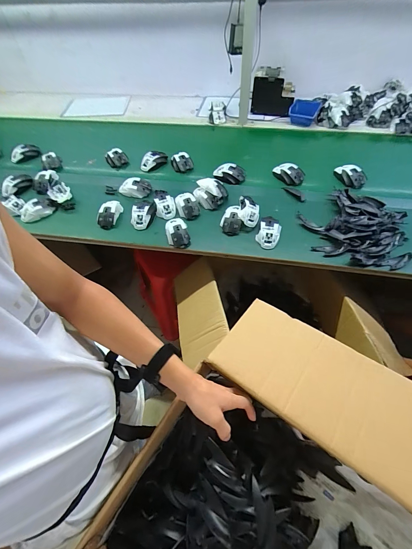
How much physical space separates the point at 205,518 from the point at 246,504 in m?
0.070

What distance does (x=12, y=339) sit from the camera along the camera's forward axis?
0.248 metres

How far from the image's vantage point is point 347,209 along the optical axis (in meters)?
0.836

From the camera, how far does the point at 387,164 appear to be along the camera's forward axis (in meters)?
1.131

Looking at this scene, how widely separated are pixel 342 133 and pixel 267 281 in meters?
0.739

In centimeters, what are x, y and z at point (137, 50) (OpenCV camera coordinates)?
(-31.9, -104.2, 123.4)

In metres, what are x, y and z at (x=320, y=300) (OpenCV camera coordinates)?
(0.440, 0.099, 1.016)

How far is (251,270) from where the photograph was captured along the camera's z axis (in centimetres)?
104.7

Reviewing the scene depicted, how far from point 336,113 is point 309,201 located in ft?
1.796

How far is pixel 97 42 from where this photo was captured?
1240 millimetres

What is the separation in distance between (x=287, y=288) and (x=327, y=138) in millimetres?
699

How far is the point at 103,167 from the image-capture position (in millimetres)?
1040

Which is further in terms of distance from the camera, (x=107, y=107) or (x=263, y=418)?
(x=107, y=107)

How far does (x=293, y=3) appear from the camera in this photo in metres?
1.069

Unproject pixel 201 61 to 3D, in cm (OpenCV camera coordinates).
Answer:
(-2.0, -93.8, 116.8)

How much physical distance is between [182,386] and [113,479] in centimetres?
21.2

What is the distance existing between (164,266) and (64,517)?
0.790 meters

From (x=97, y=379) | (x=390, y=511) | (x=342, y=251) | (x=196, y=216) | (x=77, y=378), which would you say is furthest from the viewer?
(x=196, y=216)

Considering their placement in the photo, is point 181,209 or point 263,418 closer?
point 263,418

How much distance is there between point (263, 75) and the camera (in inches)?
46.41

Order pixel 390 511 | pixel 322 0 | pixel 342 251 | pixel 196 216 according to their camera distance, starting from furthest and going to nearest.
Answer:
pixel 322 0 → pixel 196 216 → pixel 342 251 → pixel 390 511

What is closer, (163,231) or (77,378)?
(77,378)

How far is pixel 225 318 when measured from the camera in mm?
769
